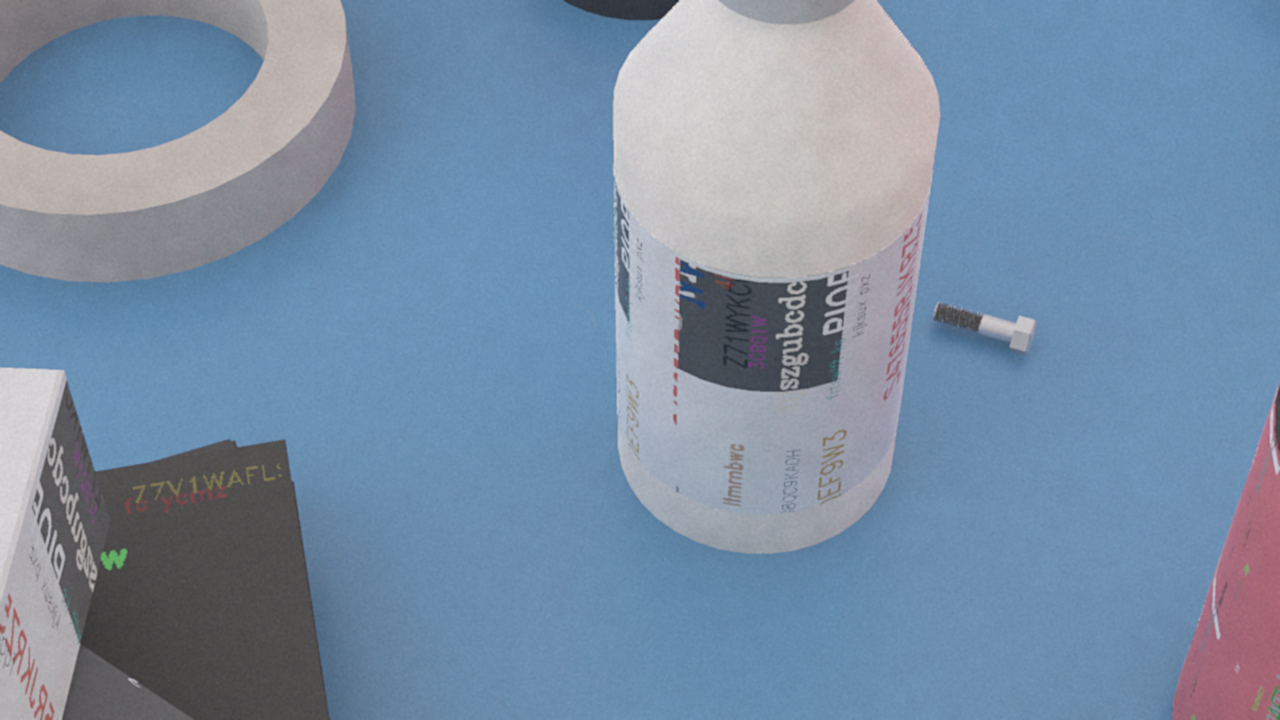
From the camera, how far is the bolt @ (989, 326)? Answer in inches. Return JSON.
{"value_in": 21.4}
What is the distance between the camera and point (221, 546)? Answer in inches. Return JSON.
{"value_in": 18.5}
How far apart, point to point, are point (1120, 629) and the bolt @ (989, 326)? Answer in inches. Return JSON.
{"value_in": 3.3}
